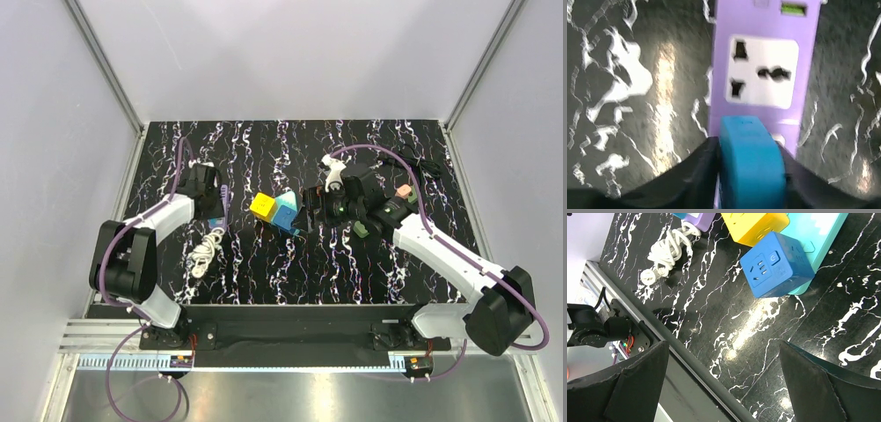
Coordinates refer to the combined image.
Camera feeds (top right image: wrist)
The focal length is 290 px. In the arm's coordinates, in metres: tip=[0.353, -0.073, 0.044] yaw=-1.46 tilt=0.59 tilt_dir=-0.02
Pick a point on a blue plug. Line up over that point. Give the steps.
Blue plug: at (750, 204)
Spot straight below the gripper: (743, 148)
Error right in the image ≈ -0.001 m
Error up in the image ≈ 0.001 m
Image right, in the arm's axes = (cos(yaw), sin(yaw)) = (cos(-1.46), sin(-1.46)) = (0.111, -0.994)
Image up, in the arm's axes = (-sin(yaw), cos(yaw)) = (0.994, 0.111)
Move = error right × image right + error up × image up = -0.001 × (0.111, -0.994) + 0.001 × (0.994, 0.111) = (0.001, 0.001) m
Goal = tip + move = (0.353, -0.073) + (0.001, 0.001) = (0.354, -0.072) m
Distance to move = √(0.001² + 0.001²) = 0.001 m
Already lined up (within 0.02 m)? 0.001 < 0.02, so yes
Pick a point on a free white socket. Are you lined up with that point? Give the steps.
Free white socket: at (763, 73)
Spot straight below the gripper: (743, 148)
Error right in the image ≈ 0.009 m
Error up in the image ≈ 0.039 m
Image right, in the arm's axes = (cos(yaw), sin(yaw)) = (cos(-1.46), sin(-1.46)) = (0.111, -0.994)
Image up, in the arm's axes = (-sin(yaw), cos(yaw)) = (0.994, 0.111)
Move = error right × image right + error up × image up = 0.009 × (0.111, -0.994) + 0.039 × (0.994, 0.111) = (0.040, -0.005) m
Goal = tip + move = (0.353, -0.073) + (0.040, -0.005) = (0.393, -0.078) m
Distance to move = √(0.040² + (-0.005)²) = 0.040 m
Lined up (within 0.02 m)? 0.040 ≥ 0.02, so no
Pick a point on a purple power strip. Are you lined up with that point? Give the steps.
Purple power strip: at (765, 43)
Spot straight below the gripper: (743, 148)
Error right in the image ≈ 0.010 m
Error up in the image ≈ 0.053 m
Image right, in the arm's axes = (cos(yaw), sin(yaw)) = (cos(-1.46), sin(-1.46)) = (0.111, -0.994)
Image up, in the arm's axes = (-sin(yaw), cos(yaw)) = (0.994, 0.111)
Move = error right × image right + error up × image up = 0.010 × (0.111, -0.994) + 0.053 × (0.994, 0.111) = (0.054, -0.004) m
Goal = tip + move = (0.353, -0.073) + (0.054, -0.004) = (0.407, -0.077) m
Distance to move = √(0.054² + (-0.004)²) = 0.054 m
Lined up (within 0.02 m)? 0.054 ≥ 0.02, so no
